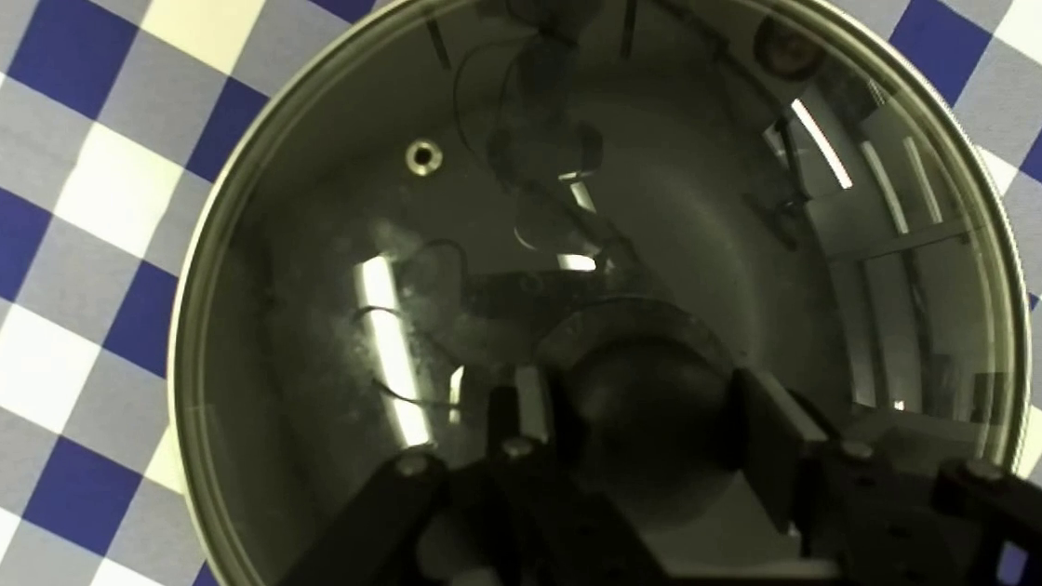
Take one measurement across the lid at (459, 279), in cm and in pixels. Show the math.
True span ~ 23.5 cm
Edges: (174, 334), (988, 179)
Apparent span = sqrt((988 - 174)**2 + (334 - 179)**2) = 829 px
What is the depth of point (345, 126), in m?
0.202
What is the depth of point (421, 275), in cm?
21.5
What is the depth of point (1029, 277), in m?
0.313
